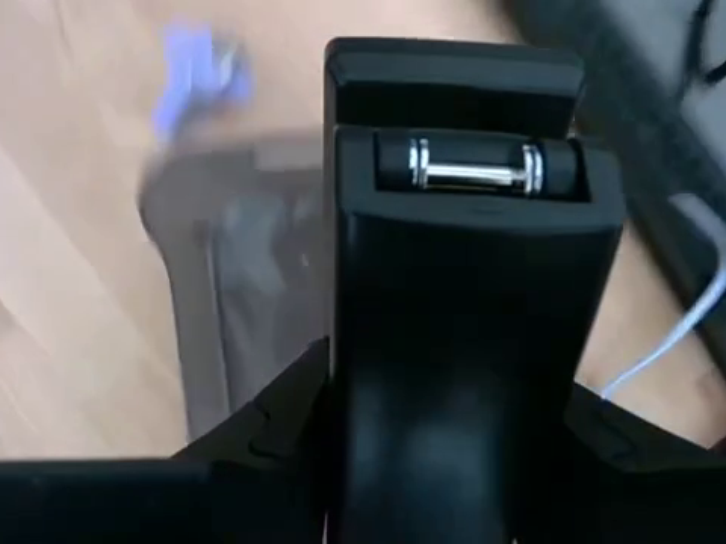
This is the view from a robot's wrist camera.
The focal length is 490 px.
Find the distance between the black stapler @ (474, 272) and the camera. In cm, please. 6
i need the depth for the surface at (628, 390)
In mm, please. 280
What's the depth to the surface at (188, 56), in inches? 8
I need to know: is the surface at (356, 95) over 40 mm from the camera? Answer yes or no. yes
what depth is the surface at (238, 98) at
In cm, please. 25
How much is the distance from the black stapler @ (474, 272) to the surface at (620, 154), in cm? 25
